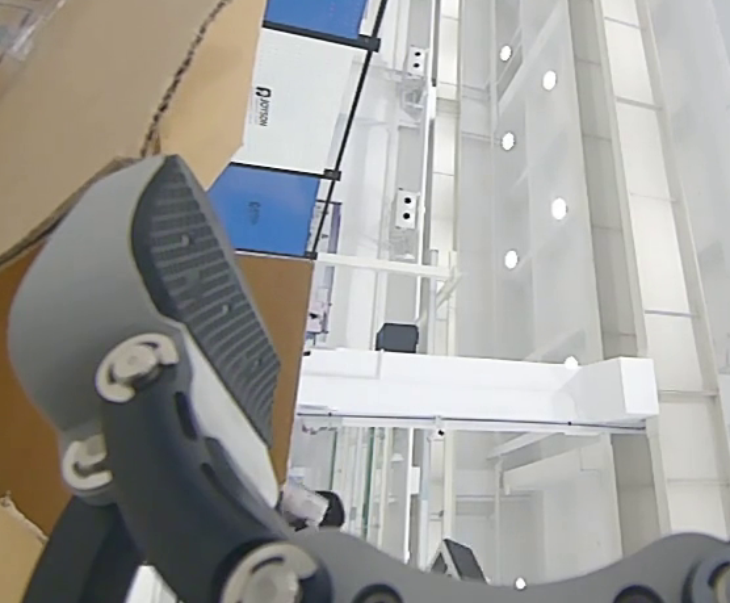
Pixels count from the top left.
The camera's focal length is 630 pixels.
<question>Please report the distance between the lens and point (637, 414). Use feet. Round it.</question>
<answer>18 feet</answer>
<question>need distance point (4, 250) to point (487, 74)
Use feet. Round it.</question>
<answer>26 feet</answer>
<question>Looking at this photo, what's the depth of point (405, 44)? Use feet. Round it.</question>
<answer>23 feet</answer>
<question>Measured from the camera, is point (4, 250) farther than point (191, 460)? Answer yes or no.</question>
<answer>yes</answer>
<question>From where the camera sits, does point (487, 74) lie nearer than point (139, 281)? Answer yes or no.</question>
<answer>no</answer>
